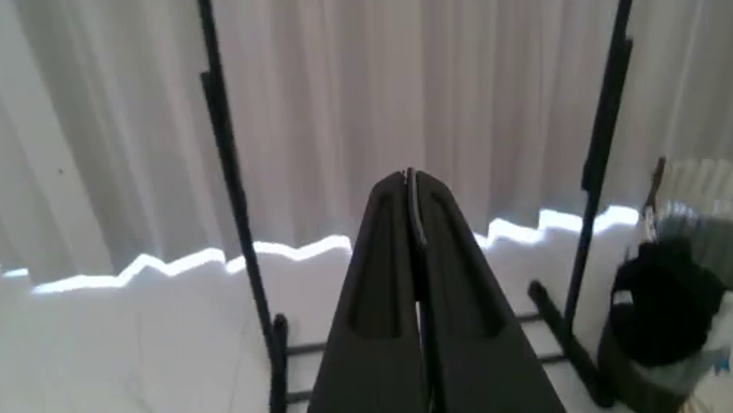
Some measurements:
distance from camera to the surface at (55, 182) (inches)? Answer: 53.6 inches.
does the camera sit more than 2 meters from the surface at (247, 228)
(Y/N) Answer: N.
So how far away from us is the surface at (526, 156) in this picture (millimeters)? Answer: 1502 millimeters.
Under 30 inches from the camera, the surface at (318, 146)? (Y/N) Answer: N.
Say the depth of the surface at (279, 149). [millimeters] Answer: 1404 millimeters.
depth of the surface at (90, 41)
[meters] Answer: 1.209 meters.
